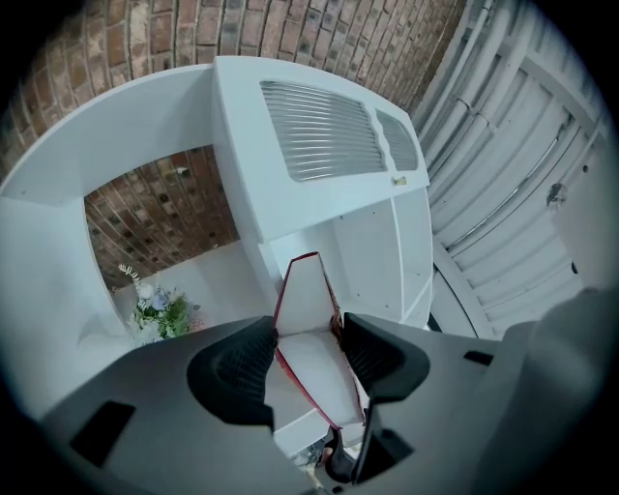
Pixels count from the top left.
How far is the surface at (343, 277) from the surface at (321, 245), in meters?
0.18 meters

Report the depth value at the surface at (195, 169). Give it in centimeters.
44 centimeters

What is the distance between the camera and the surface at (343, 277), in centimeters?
60 centimeters

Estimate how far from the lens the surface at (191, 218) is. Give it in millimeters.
582 millimeters

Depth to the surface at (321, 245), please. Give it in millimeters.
537 millimeters

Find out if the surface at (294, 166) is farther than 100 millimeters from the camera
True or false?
true

